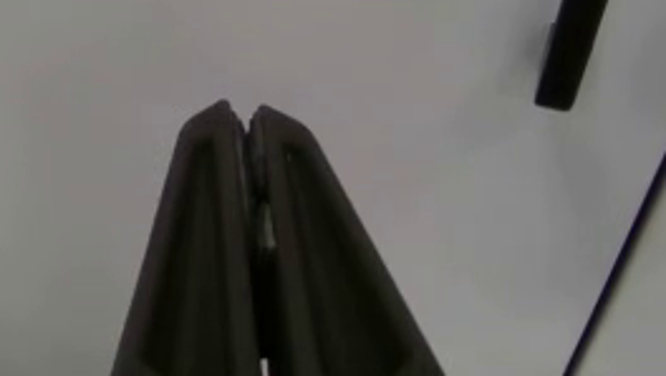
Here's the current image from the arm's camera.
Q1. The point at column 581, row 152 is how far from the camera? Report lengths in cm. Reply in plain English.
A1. 30.3 cm or so.

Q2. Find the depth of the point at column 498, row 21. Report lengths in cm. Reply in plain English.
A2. I'd say 27.7 cm.

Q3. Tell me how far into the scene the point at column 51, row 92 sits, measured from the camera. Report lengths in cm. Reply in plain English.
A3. About 34.9 cm from the camera.

